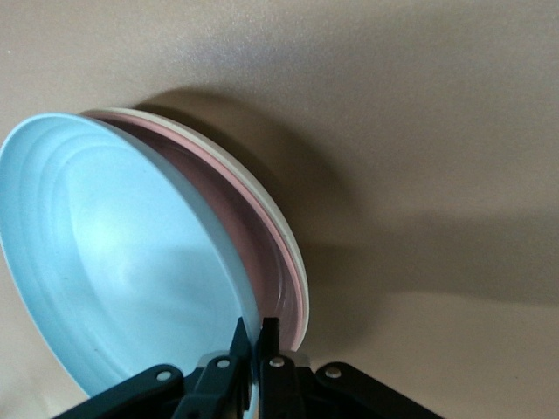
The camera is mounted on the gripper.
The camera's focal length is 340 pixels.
Estimate, in the real 3D scene, the distance from the point at (218, 121) to the blue plate seen at (114, 271). (Unit: inches) Format: JSON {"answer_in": 4.7}
Estimate, in the real 3D scene, the distance from the pink plate seen at (263, 236) to the point at (134, 278). (Unit: inches) Format: JSON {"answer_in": 3.7}
Estimate, in the real 3D scene, the distance from the point at (102, 282) to the point at (468, 388). (Unit: inches) Format: JSON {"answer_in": 9.1}
